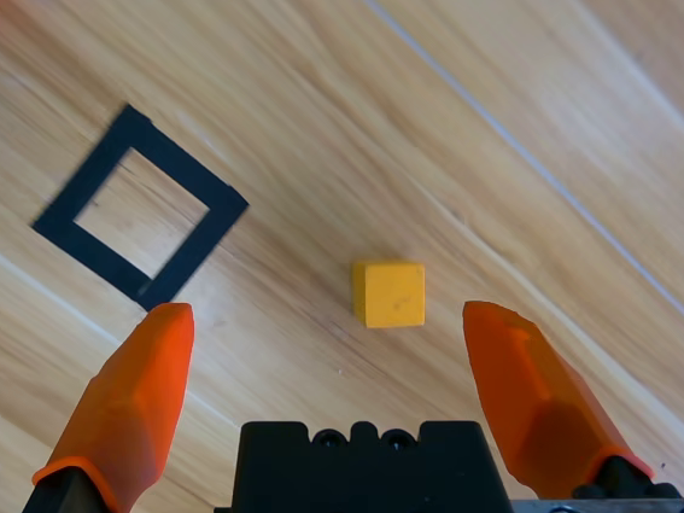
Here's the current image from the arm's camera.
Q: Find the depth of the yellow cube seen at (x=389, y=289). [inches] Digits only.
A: 12.0
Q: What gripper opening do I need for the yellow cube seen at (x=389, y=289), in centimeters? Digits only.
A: 4.6
